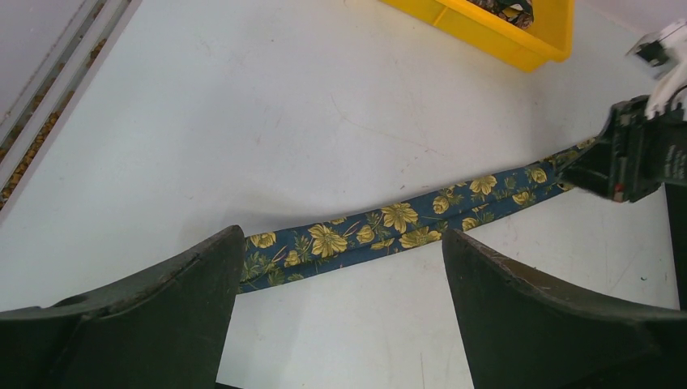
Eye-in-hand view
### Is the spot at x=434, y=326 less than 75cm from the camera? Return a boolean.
True

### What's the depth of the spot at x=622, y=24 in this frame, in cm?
Roughly 62.8cm from the viewpoint.

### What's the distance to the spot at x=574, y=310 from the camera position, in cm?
About 6.4cm.

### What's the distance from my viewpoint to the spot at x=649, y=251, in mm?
513mm, roughly.

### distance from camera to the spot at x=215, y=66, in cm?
Maybe 38.6cm.

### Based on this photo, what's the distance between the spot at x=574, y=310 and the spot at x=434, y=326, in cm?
It comes to 35.3cm.

